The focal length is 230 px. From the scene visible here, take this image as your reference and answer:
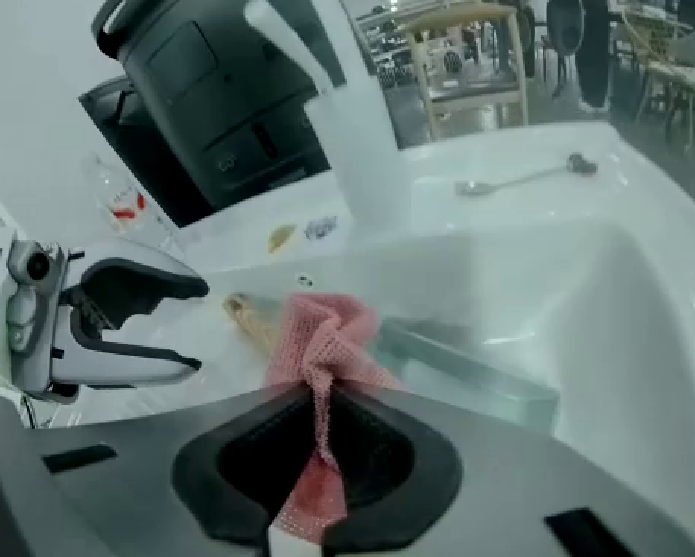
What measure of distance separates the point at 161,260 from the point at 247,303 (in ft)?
0.50

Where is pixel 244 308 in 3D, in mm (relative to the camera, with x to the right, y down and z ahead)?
(-135, 40, 282)

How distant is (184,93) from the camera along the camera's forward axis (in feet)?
1.15

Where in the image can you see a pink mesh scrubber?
(326, 338)

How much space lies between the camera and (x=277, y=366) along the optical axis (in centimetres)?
11.6

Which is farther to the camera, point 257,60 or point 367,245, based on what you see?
point 257,60

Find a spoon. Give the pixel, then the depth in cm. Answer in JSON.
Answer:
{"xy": [520, 178], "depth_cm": 17.5}

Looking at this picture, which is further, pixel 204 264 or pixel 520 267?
pixel 204 264

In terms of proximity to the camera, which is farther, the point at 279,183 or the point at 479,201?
the point at 279,183

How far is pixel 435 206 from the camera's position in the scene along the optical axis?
19.8cm

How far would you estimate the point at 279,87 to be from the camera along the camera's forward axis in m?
0.37

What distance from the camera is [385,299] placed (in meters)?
0.24

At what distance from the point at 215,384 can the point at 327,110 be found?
33.7cm

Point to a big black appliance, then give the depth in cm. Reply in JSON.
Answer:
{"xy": [199, 79], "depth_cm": 33.3}

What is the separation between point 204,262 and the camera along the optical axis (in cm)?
30.6

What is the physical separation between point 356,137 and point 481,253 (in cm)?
13.4

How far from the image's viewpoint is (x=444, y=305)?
0.750 feet

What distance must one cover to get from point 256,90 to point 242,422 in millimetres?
557

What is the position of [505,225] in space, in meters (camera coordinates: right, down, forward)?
(0.123, -0.039, 0.159)

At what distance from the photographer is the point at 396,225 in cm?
19.7
